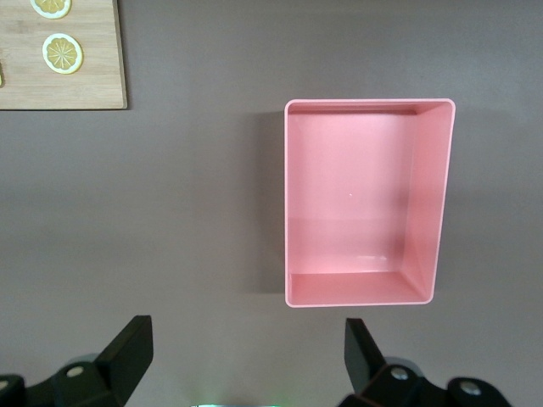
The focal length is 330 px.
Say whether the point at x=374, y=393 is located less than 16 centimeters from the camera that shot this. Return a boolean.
True
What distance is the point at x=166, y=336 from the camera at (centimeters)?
It's 65.1 centimeters away.
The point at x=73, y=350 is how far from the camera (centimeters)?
Close to 65.4 centimeters.
